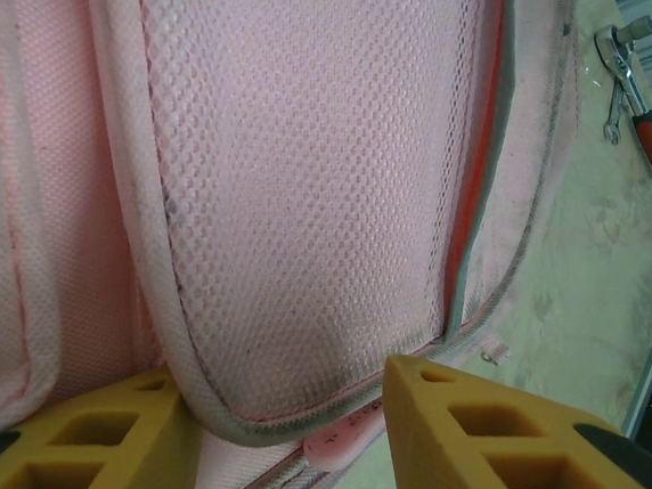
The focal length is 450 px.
Input: Measure the gap from the fingertips to the bag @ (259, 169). A rough figure will do.
Output: Approx. 2in.
